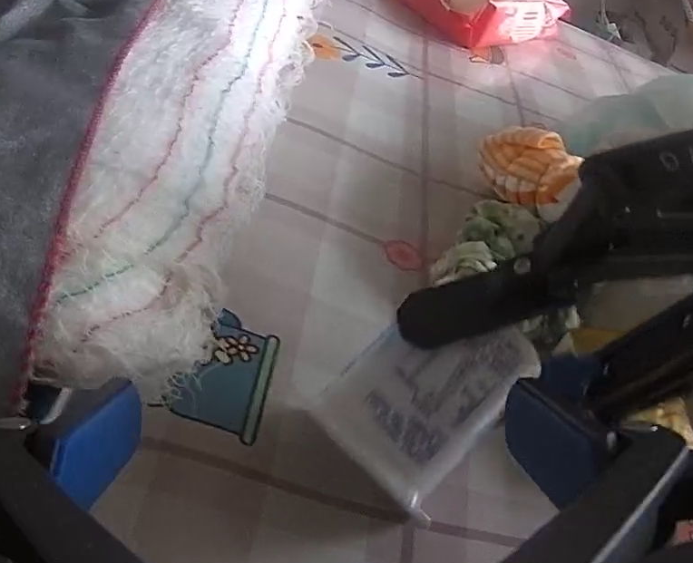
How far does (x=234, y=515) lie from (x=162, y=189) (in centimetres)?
10.7

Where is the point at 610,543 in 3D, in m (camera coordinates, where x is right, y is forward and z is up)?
(0.030, 0.070, -0.031)

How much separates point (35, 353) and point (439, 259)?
0.217 m

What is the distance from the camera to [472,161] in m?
0.419

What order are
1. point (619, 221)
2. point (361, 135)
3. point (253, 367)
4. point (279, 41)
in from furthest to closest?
point (361, 135)
point (279, 41)
point (253, 367)
point (619, 221)

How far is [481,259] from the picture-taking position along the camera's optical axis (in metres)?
0.298

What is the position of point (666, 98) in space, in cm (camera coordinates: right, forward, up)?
(19.6, 36.8, 10.8)

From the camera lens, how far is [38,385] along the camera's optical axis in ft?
0.551

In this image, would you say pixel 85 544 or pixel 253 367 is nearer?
pixel 85 544

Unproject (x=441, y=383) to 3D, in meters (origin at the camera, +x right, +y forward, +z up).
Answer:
(0.027, 0.192, -0.029)

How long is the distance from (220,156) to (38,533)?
190mm

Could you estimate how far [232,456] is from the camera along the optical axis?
0.726 feet

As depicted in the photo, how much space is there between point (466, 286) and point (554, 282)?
0.080 ft

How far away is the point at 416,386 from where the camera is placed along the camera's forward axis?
0.636ft

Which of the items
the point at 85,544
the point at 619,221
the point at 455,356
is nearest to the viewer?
the point at 85,544

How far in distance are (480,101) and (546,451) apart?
1.357 feet

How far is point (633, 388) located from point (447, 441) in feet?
0.260

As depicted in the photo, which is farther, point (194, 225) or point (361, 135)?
point (361, 135)

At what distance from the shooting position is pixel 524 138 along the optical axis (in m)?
0.344

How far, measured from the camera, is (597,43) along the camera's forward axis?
72.4 cm

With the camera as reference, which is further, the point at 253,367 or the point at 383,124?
the point at 383,124

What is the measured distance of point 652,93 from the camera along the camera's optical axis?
0.380 metres

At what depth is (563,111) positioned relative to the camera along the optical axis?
0.529 metres
